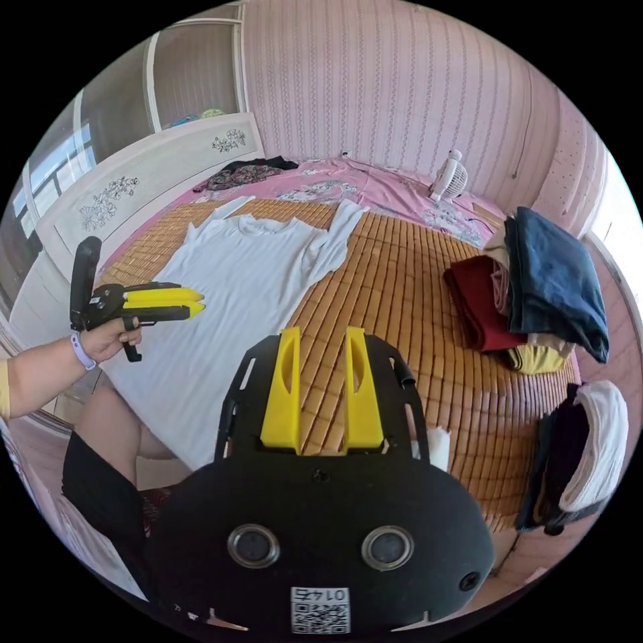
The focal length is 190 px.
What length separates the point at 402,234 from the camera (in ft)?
1.83

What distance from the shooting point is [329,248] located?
469 mm

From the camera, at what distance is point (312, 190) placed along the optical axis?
0.79m

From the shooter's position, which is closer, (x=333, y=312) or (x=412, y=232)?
(x=333, y=312)

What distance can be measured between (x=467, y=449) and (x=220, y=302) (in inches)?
23.37

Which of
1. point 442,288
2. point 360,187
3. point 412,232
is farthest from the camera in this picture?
point 360,187

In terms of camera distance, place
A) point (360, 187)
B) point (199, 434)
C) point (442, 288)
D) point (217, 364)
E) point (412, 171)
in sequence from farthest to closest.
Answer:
point (412, 171) → point (360, 187) → point (442, 288) → point (217, 364) → point (199, 434)

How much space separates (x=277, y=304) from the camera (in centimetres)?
39.4

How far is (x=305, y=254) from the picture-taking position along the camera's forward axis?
472 mm

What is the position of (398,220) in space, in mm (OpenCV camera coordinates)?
(298, -408, 614)

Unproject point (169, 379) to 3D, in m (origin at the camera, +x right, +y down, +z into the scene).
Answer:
(-0.303, 0.105, 0.294)

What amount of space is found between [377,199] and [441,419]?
87.9 centimetres

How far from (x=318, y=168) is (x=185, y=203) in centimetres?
94.8

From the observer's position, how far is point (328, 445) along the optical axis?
0.829 feet

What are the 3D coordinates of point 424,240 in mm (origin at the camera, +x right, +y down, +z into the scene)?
(360, -301, 549)

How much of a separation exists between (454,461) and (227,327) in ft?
1.65

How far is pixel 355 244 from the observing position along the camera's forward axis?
51.6cm

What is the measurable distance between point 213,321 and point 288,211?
534 mm

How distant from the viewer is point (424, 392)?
0.29 metres

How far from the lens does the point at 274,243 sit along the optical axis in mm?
520

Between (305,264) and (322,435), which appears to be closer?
(322,435)

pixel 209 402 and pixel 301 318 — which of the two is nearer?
pixel 209 402

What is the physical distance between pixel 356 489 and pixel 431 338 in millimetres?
379
